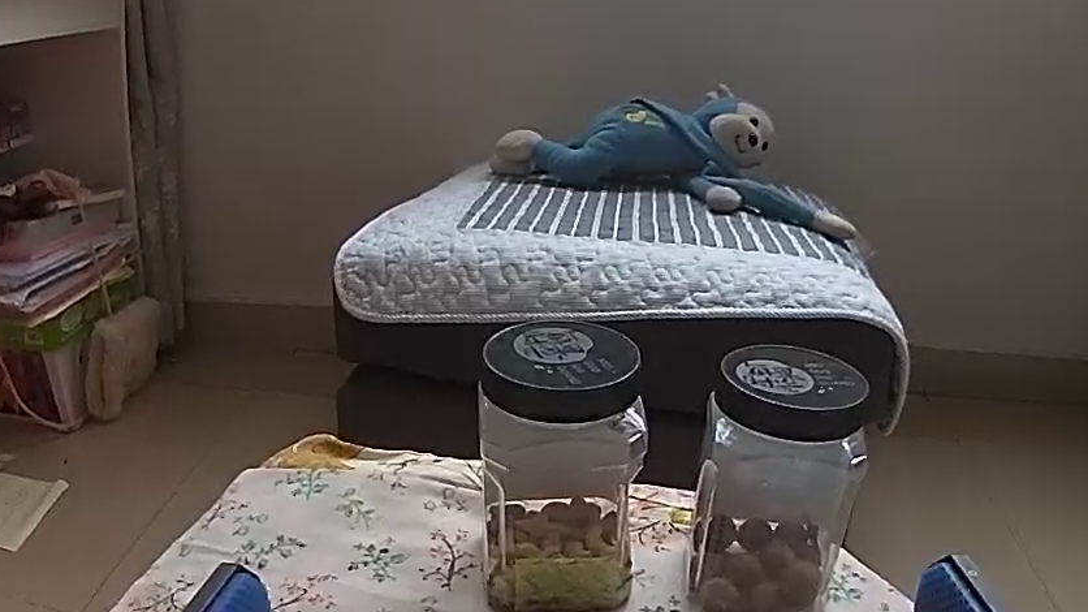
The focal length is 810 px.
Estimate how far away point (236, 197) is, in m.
1.341
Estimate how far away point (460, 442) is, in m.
0.771
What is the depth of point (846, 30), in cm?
119.1
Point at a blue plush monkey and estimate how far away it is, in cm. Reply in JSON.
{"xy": [699, 154], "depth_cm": 102.4}
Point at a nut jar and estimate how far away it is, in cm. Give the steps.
Pixel: (561, 412)
Edges: (484, 470), (642, 464)
Size in the image = sqrt((642 - 484)**2 + (470 - 464)**2) = 158 px
Actual size ~ 9.1 cm
Distance from the camera = focal length * actual size / size in the image = 810 * 9.1 / 158 = 46.7 cm
